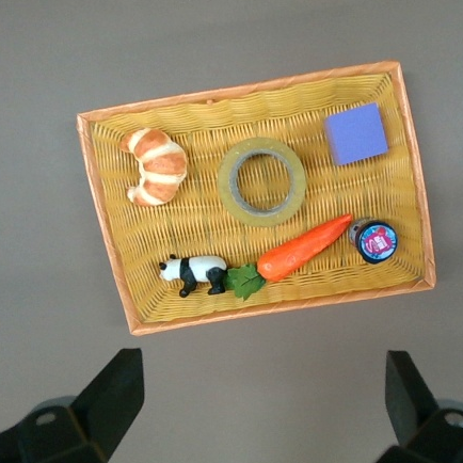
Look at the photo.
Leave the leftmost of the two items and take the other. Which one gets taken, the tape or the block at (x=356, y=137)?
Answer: The block
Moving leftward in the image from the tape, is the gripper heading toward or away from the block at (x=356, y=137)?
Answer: Away from
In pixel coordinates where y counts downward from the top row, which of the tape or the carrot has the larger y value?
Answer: The carrot
